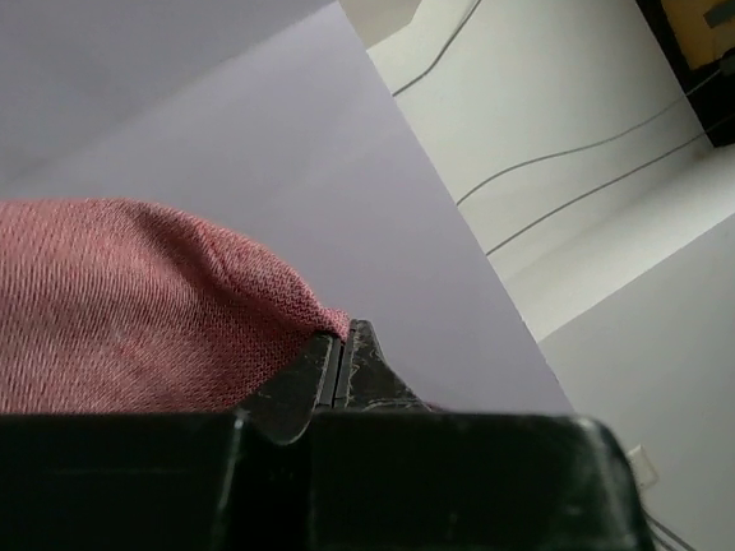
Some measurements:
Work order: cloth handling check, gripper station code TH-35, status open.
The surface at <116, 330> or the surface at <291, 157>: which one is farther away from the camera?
The surface at <291, 157>
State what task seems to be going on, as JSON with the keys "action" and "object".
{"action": "gripping", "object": "reddish-pink fabric"}
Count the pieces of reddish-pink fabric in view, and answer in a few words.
One piece.
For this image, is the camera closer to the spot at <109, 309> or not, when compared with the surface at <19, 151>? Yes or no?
Yes
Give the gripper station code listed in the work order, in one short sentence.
The gripper station code is TH-35.
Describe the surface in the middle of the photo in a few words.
A plain, smooth, pale grey-lilac surface.
